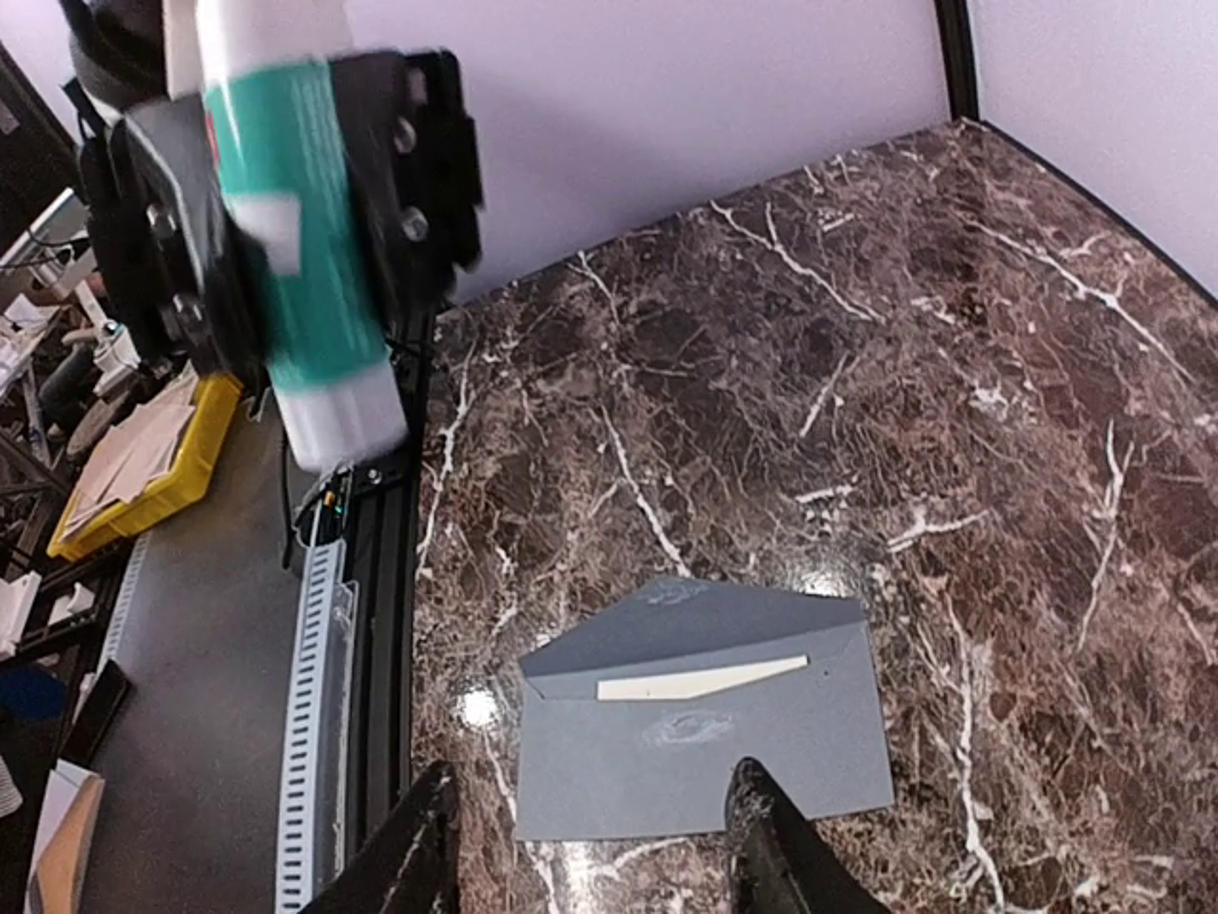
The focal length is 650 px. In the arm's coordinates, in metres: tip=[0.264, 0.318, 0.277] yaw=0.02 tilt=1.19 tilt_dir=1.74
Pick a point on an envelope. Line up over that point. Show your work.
Envelope: at (691, 676)
Spot straight below the gripper: (772, 875)
Gap right in the picture ~ -0.036 m
Gap up in the picture ~ 0.124 m
Picture right, in the arm's axes = (cos(yaw), sin(yaw)) = (cos(0.02), sin(0.02)) = (1.000, 0.020)
Picture up, in the arm's axes = (-sin(yaw), cos(yaw)) = (-0.020, 1.000)
Move = gap right * picture right + gap up * picture up = -0.036 * (1.000, 0.020) + 0.124 * (-0.020, 1.000) = (-0.038, 0.123) m
Goal = tip + move = (0.264, 0.318) + (-0.038, 0.123) = (0.226, 0.441) m
Distance to move = sqrt((-0.038)**2 + 0.123**2) = 0.129 m
Lined up already (within 0.02 m)? 0.129 >= 0.02, so no
